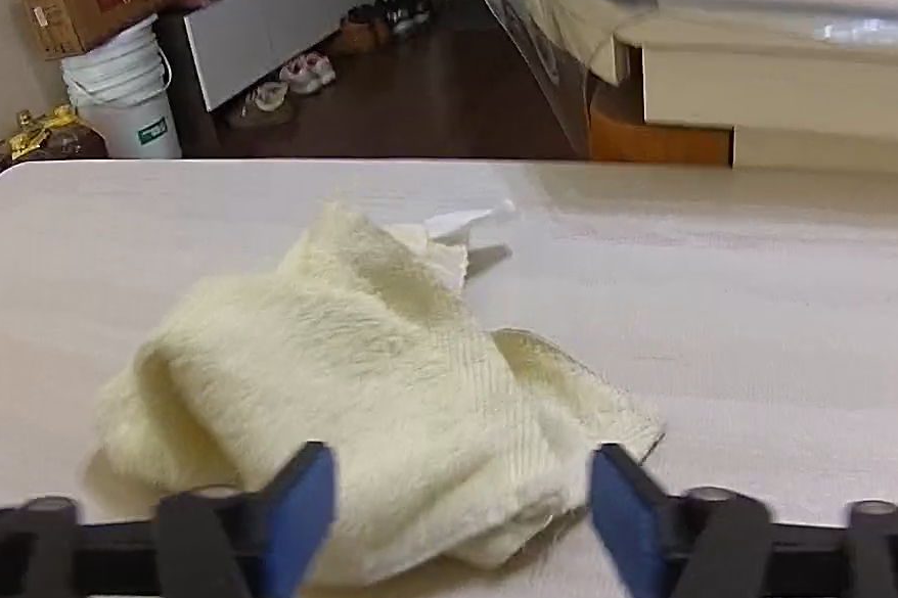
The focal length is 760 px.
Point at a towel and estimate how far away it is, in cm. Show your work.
Pixel: (462, 432)
Endpoints: (198, 285), (513, 554)
Size in the image = sqrt((513 - 198)^2 + (554 - 285)^2) = 414 px
Physical size ≈ 11.9 cm
Depth = focal length * physical size / size in the image = 760 * 11.9 / 414 = 21.8 cm
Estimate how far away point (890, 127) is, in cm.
32.8
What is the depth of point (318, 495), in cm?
11.3
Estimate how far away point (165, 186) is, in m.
0.465
